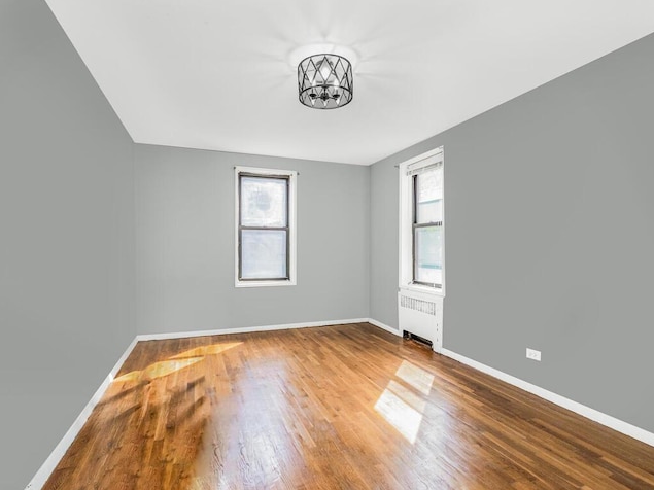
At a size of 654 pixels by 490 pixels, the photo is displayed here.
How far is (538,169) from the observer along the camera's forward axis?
3025 mm

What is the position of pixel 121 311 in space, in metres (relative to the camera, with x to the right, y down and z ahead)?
(-2.17, 0.70, 3.76)

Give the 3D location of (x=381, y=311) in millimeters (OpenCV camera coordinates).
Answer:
(849, 1032, 5545)

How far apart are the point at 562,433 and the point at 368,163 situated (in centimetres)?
439

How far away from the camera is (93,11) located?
205 cm

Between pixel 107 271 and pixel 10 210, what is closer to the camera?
pixel 10 210

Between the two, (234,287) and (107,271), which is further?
(234,287)

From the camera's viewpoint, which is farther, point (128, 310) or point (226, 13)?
point (128, 310)

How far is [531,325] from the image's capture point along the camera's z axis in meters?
3.08

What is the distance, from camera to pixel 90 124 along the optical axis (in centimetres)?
276

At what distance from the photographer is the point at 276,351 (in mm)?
4270

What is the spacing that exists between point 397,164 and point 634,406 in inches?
146

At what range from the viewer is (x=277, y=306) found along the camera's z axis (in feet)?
17.6

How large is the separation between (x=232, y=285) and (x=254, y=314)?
0.54 metres

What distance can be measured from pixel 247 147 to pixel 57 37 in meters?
2.83

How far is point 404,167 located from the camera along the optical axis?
16.3 ft

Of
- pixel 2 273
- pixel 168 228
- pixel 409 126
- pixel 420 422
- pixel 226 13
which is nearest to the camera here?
pixel 2 273

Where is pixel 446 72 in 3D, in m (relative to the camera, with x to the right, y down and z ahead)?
(0.94, -1.36, 2.80)

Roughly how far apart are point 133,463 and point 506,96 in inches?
155

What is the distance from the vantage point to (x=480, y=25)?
2.19 metres

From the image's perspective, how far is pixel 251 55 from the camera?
8.31 ft

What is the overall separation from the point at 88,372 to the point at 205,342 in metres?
2.03

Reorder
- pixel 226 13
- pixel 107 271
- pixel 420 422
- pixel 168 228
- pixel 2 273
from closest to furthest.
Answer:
pixel 2 273
pixel 226 13
pixel 420 422
pixel 107 271
pixel 168 228
